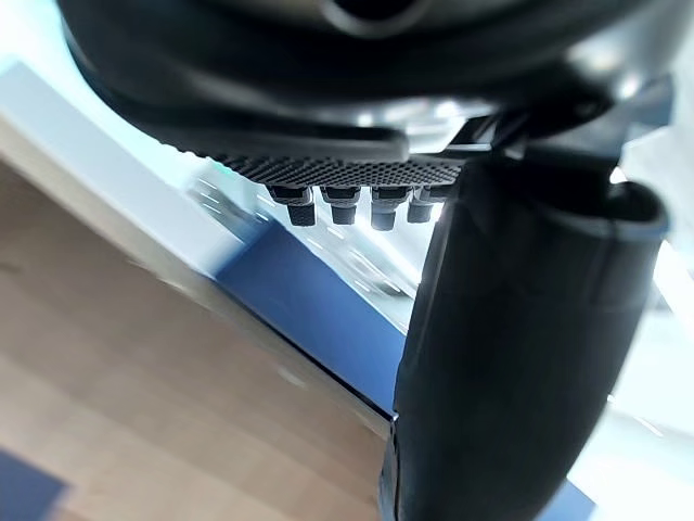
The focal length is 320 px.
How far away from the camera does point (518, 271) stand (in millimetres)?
50

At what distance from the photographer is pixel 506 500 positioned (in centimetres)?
6.2

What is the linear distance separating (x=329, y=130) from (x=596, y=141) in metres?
0.040

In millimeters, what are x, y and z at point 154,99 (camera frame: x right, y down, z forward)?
(-31, -26, 48)

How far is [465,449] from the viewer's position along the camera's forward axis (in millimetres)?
60

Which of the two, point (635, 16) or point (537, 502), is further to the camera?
point (537, 502)

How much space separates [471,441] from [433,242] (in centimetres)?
3.8

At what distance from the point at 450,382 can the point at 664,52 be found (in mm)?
57

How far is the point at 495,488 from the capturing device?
0.201 feet

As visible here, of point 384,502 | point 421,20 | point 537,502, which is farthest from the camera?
point 384,502

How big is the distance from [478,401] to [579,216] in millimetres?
34

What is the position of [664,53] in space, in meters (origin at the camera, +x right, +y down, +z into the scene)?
(0.040, -0.029, 0.041)

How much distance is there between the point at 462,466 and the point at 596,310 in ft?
0.123

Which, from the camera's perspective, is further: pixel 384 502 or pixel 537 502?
pixel 384 502

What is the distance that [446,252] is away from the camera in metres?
0.057

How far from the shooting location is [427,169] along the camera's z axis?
7.3 cm

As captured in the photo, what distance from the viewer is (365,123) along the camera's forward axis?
4.9 centimetres

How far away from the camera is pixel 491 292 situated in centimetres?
5.2

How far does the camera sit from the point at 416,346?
0.066m

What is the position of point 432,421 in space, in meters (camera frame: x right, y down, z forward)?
(0.014, 0.029, 0.064)

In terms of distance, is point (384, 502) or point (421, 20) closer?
point (421, 20)

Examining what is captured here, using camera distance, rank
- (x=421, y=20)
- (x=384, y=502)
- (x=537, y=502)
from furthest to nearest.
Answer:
(x=384, y=502) → (x=537, y=502) → (x=421, y=20)

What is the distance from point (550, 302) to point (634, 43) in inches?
1.37
